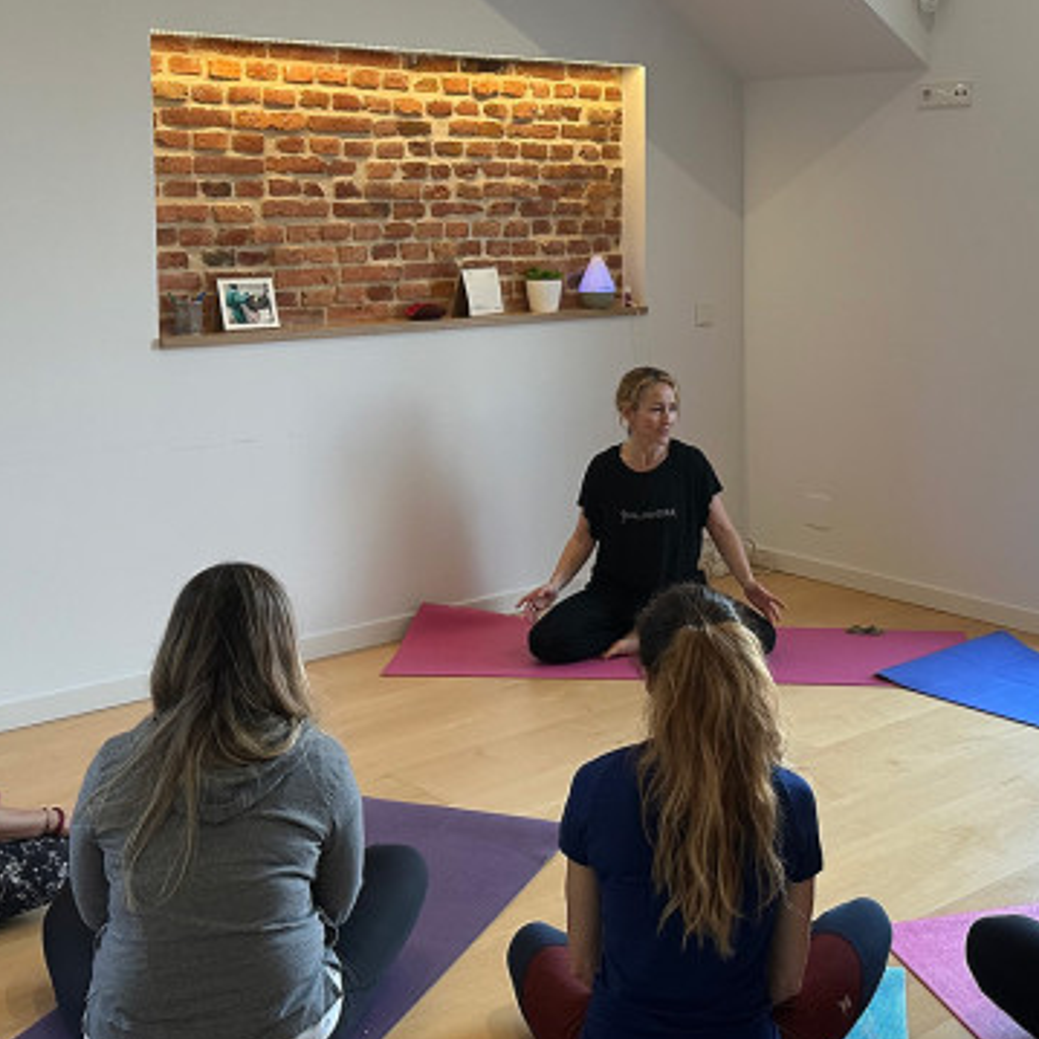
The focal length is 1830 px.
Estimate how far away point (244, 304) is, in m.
5.812
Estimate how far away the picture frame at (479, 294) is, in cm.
641.0
